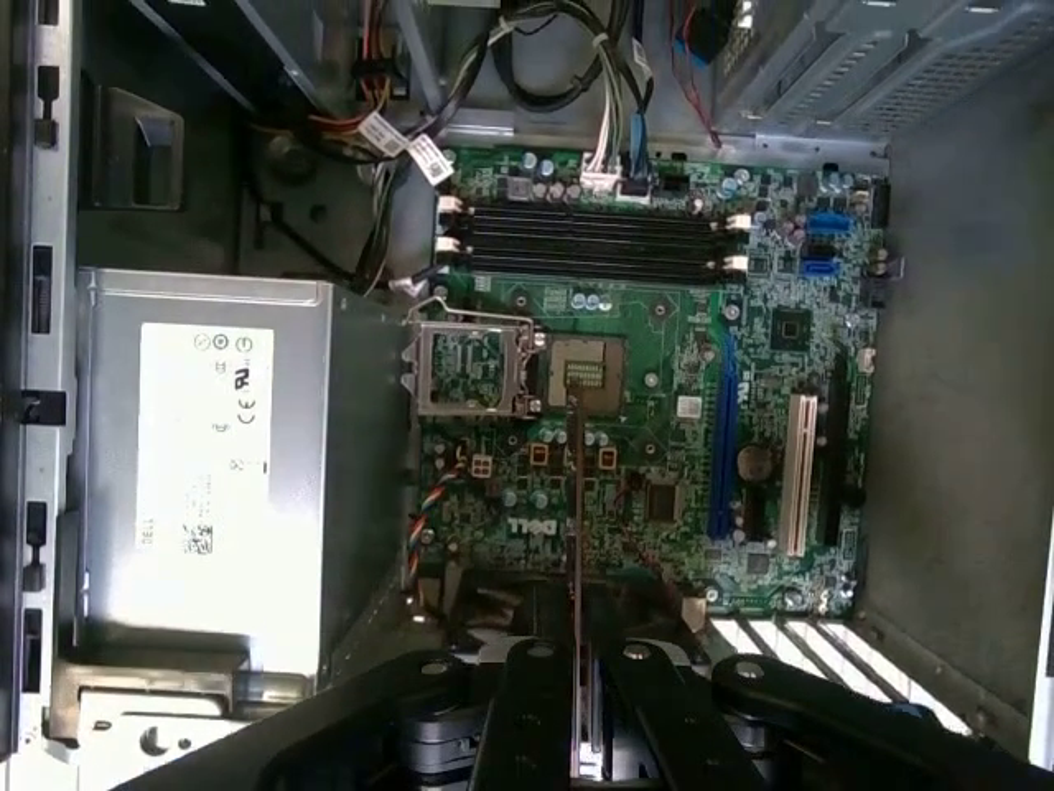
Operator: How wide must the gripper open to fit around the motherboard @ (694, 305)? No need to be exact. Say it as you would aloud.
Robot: Two hundred forty-eight millimetres
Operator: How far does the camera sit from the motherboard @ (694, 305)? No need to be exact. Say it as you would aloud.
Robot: Three hundred fifty millimetres
